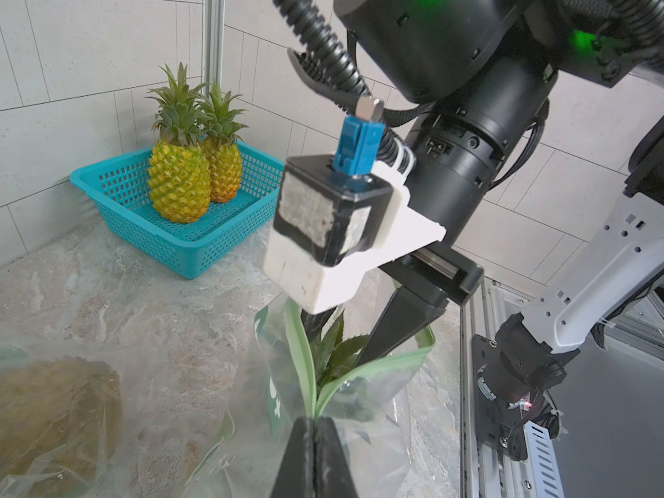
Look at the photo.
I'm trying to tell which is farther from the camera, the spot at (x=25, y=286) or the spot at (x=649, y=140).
The spot at (x=25, y=286)
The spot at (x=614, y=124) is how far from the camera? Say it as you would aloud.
Five hundred seventy-one millimetres
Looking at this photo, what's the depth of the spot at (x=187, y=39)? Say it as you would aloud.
Six hundred thirteen millimetres
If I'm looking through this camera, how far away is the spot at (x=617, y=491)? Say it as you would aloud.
Four hundred fifty-one millimetres
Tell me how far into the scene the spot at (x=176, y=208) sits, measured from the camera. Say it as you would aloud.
Five hundred sixty-five millimetres
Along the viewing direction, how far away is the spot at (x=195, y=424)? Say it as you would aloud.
Three hundred sixty-five millimetres
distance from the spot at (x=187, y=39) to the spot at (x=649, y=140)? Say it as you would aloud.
Seven hundred twenty-eight millimetres
